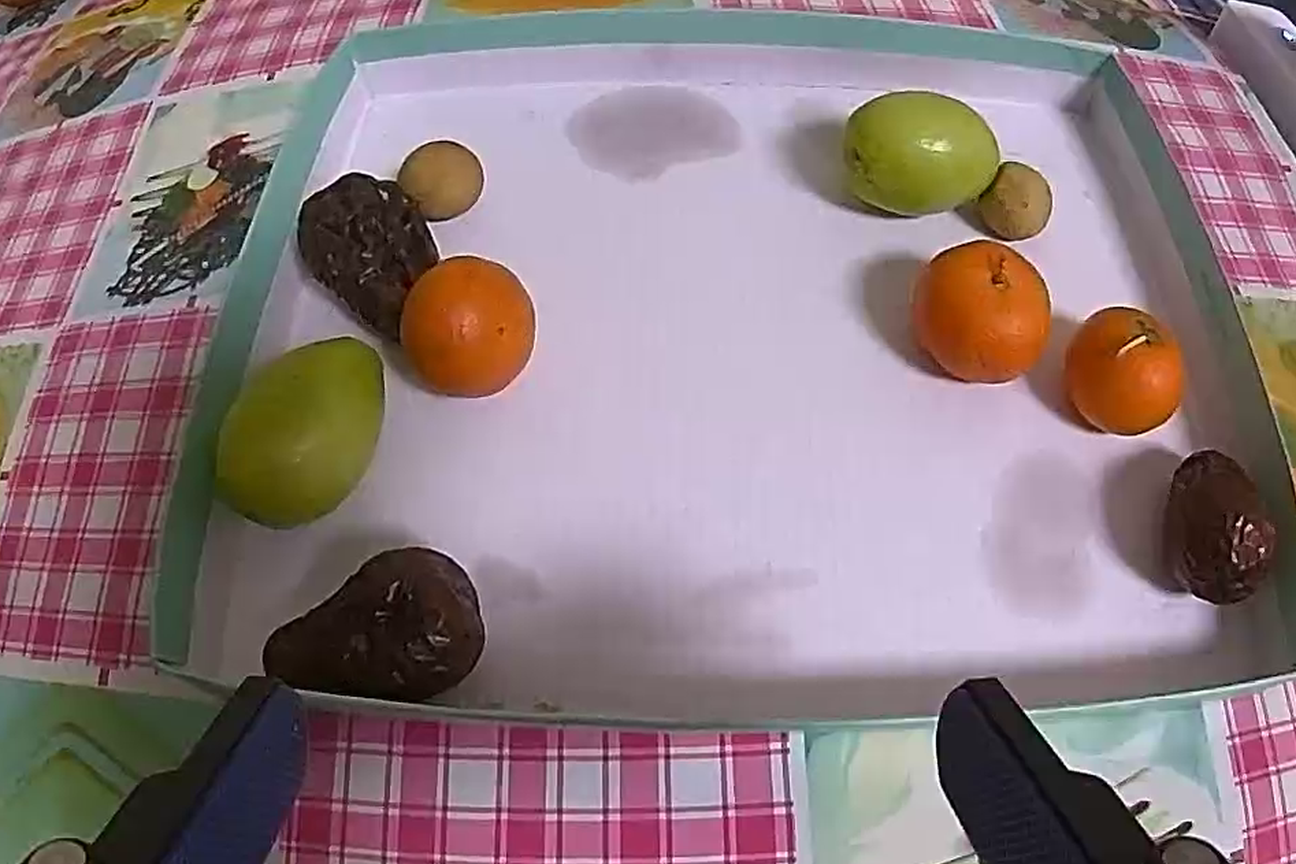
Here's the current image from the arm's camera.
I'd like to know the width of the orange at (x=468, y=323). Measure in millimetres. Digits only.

34

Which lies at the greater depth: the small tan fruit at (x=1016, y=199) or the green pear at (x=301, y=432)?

small tan fruit

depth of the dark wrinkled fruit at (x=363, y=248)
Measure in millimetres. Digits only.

223

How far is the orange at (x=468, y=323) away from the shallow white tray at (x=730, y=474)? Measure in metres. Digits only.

0.08

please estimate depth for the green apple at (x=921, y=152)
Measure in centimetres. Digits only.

22

